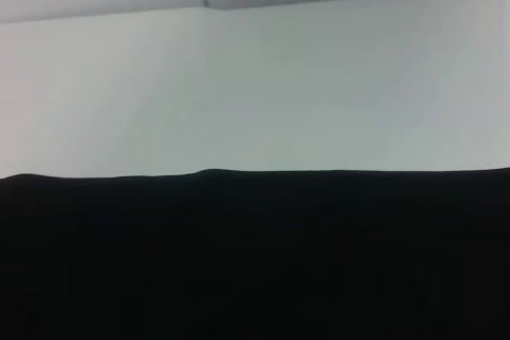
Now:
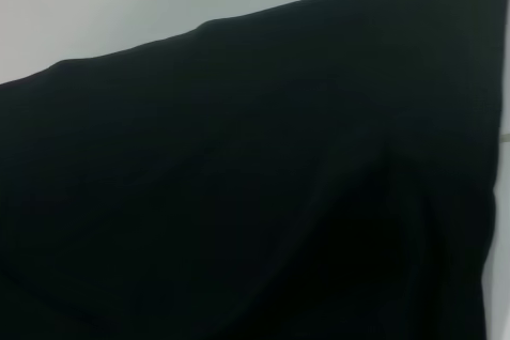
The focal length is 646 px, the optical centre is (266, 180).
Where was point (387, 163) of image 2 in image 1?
out of view
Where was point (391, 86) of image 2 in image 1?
[445, 305]
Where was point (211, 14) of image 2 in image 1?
[211, 160]
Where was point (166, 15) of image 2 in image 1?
[156, 147]
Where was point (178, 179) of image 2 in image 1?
out of view
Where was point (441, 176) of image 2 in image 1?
out of view
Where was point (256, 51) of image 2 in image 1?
[270, 219]
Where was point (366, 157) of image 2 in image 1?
out of view
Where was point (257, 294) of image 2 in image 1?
out of view
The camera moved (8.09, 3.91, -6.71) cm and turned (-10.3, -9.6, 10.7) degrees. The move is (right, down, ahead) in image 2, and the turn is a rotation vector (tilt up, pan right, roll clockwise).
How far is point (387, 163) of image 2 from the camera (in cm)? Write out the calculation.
Match in image 1: out of view, so can't triangulate
Depth ≈ 35.2 cm
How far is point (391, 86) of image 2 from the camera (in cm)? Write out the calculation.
Match in image 1: (445, 305)
Lens distortion: small
Without the rotation = (445, 305) rotated by (10.3, 9.6, -10.7) degrees = (575, 145)
Parallax in x = 575 - 391 = 184 px
Pixels from centre = 575 - 266 = 309 px
Depth = (focal length × move right - pixels from centre × move ahead) / parallax = (646 × 8.09 - 309 × (-6.71)) / 184 = (5226.14 - (-2073.39)) / 184 = 7299.53 / 184 = 39.7 cm
